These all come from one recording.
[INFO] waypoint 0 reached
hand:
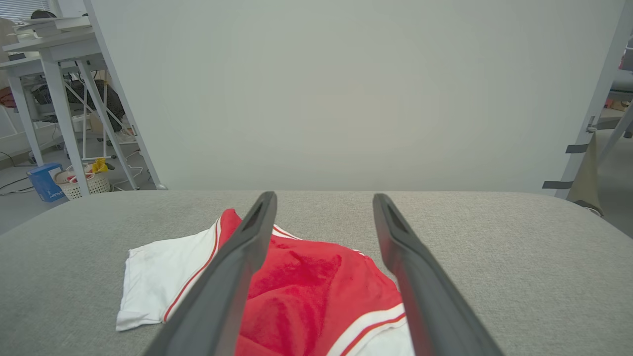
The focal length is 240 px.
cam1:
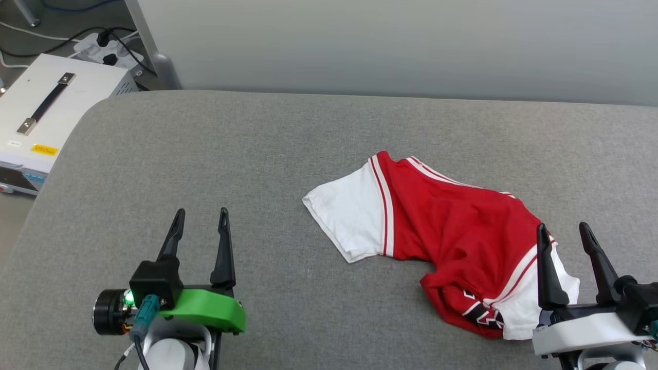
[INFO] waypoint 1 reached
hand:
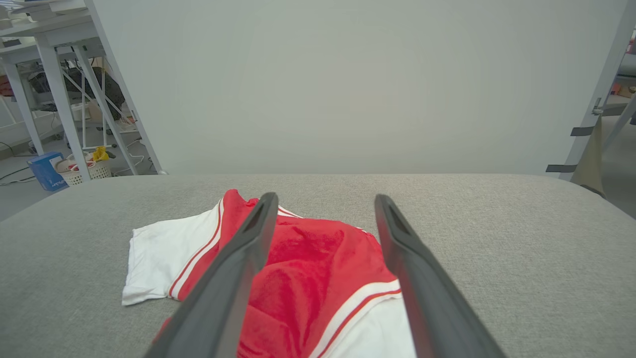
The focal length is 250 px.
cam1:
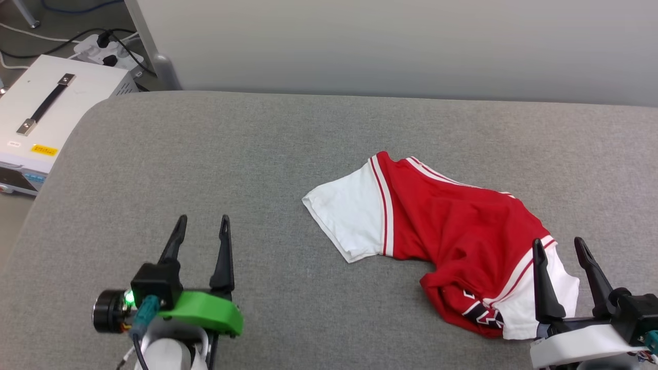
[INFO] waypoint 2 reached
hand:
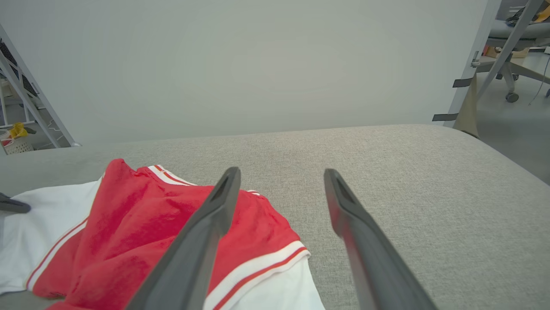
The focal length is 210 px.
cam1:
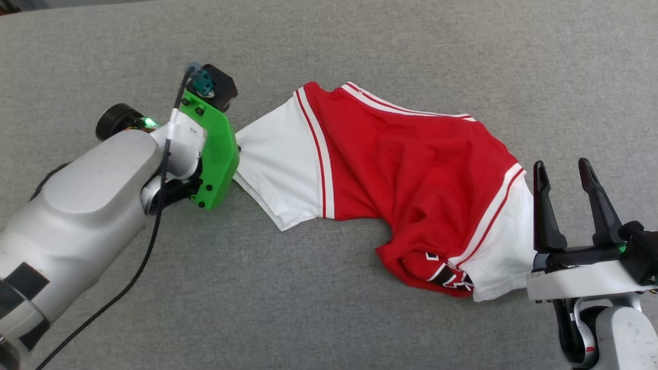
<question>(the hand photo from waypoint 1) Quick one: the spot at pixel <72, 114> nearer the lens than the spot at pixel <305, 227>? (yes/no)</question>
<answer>No.</answer>
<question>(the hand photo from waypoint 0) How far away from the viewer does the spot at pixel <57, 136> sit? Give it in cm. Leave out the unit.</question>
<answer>220.7</answer>
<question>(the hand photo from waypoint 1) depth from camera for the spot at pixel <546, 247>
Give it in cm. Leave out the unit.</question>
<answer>26.1</answer>
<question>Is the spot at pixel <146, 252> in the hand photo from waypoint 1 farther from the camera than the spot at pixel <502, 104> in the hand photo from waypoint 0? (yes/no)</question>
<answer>No.</answer>
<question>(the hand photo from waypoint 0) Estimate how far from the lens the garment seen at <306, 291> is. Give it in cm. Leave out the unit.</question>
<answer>23.1</answer>
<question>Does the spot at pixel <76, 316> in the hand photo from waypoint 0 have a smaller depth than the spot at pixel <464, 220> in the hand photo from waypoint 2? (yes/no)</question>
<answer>No.</answer>
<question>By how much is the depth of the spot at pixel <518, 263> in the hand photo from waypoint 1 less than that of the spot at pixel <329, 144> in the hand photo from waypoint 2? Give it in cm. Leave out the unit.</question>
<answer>9.7</answer>
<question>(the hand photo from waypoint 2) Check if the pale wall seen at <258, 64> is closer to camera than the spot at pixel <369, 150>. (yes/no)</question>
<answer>No.</answer>
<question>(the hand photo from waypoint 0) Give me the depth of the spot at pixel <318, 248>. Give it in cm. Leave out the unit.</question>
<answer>25.5</answer>
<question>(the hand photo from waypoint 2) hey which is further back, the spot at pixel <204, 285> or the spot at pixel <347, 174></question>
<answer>spot at pixel <347, 174></answer>
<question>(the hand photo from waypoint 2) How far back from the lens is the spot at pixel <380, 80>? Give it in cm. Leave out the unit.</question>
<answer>52.3</answer>
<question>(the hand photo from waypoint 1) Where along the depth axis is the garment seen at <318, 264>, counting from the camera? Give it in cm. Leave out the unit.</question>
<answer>23.9</answer>
